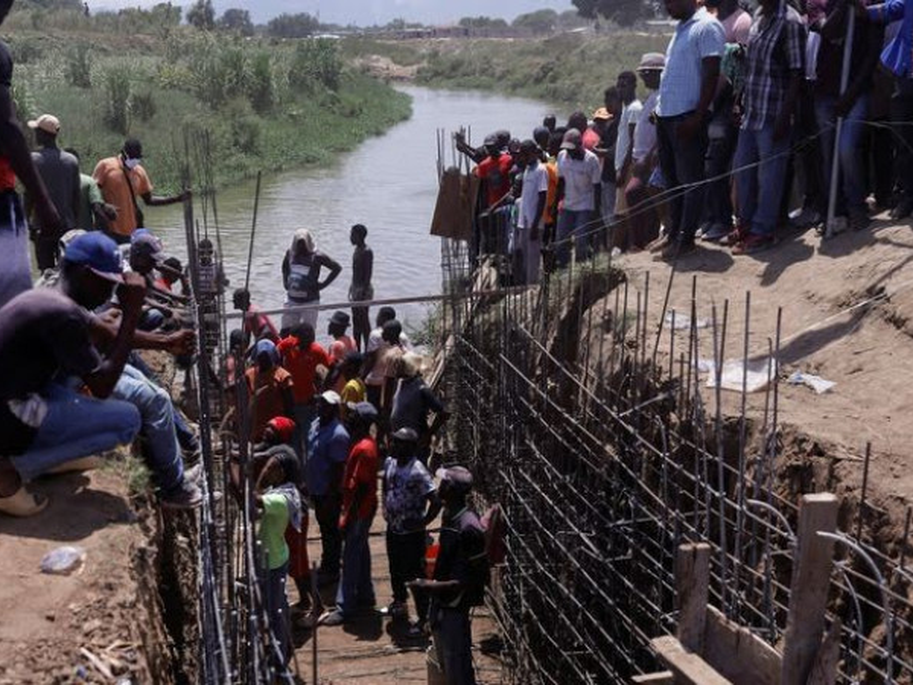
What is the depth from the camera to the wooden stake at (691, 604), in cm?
378.7
